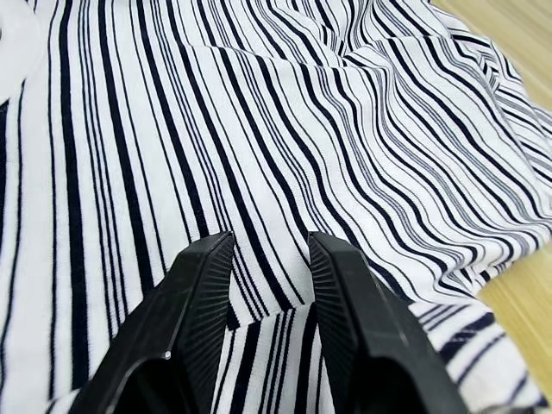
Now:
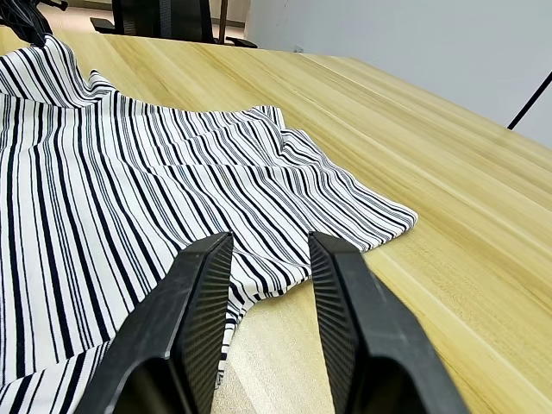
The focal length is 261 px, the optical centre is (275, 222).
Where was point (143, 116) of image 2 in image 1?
out of view
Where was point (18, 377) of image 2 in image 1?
moved
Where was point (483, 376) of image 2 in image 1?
out of view
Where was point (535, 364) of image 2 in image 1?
out of view
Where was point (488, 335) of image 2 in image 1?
out of view
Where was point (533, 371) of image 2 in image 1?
out of view
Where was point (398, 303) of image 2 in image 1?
on the gripper
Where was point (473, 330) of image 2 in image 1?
out of view
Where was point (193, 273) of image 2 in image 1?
on the gripper
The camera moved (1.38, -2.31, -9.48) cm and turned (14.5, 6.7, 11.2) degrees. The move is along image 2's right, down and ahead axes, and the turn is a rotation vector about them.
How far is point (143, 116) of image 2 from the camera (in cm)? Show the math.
In image 1: out of view, so can't triangulate
Depth ≈ 31.2 cm
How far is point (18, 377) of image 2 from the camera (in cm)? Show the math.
In image 1: it moved, so can't triangulate
Depth ≈ 12.0 cm
